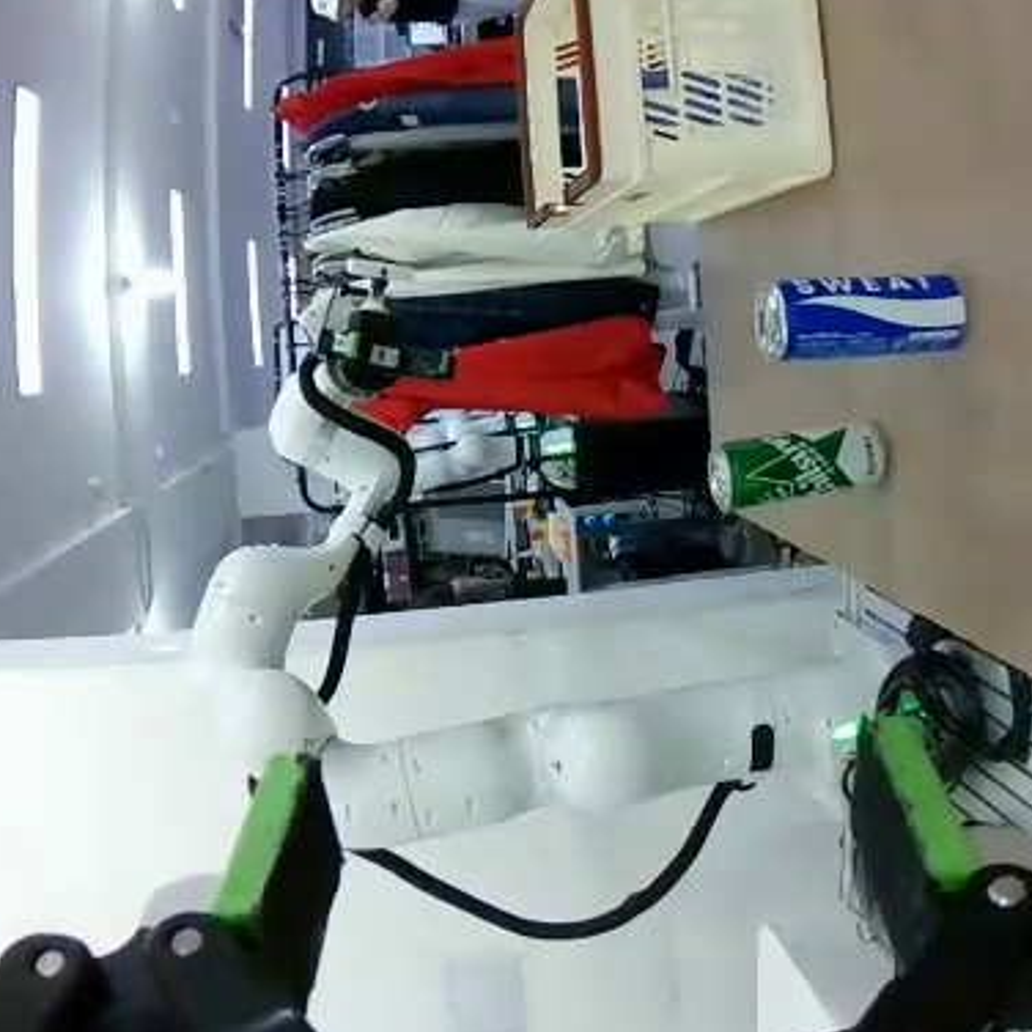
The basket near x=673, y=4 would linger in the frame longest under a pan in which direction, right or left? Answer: right
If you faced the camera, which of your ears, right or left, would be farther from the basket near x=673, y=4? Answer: right
